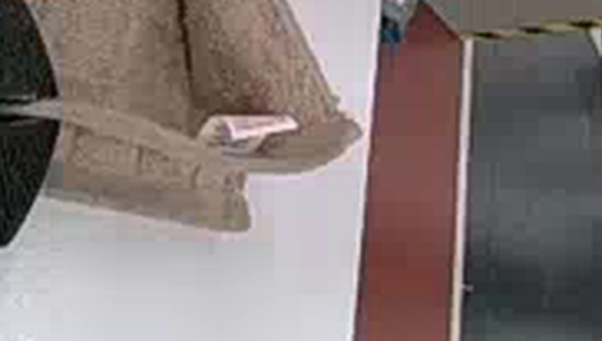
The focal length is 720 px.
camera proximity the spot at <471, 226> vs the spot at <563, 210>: The spot at <471, 226>.
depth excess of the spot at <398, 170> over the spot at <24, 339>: 7ft.
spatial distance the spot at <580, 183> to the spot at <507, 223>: 6ft.
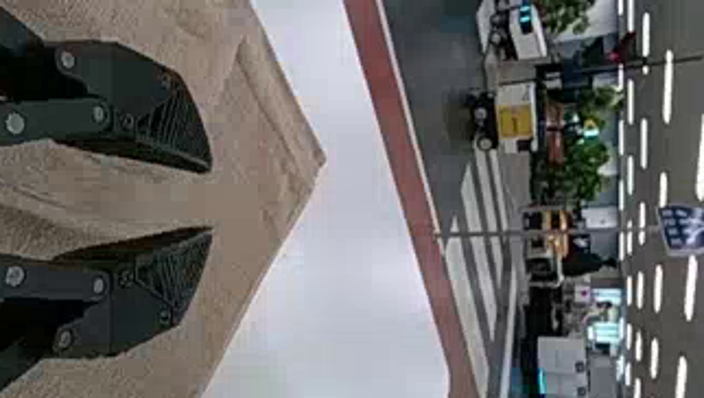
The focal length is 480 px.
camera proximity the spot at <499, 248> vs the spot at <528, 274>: The spot at <499, 248>.
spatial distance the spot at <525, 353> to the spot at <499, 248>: 9ft.
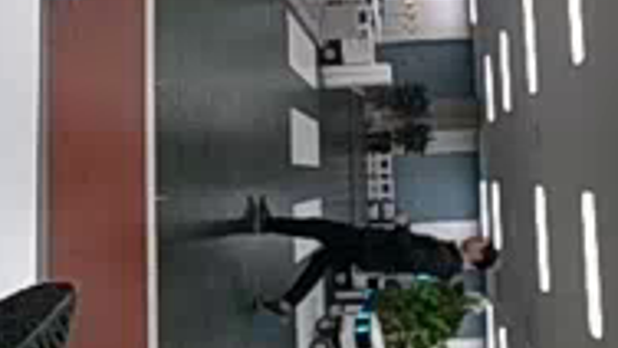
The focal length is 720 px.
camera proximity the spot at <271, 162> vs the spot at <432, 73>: The spot at <271, 162>.
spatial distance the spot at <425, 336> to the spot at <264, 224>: 14ft.
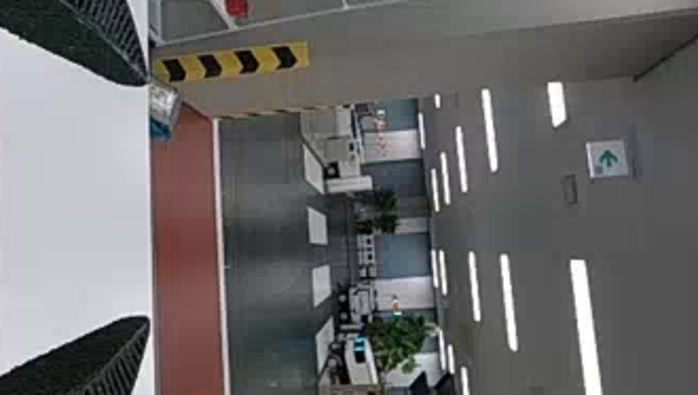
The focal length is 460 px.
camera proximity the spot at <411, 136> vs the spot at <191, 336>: The spot at <191, 336>.
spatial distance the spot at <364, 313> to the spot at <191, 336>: 24ft.
